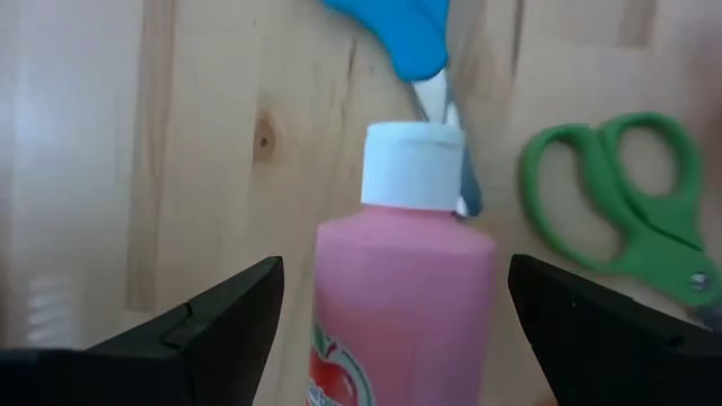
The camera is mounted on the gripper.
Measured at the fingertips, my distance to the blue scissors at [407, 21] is 7.8 cm.
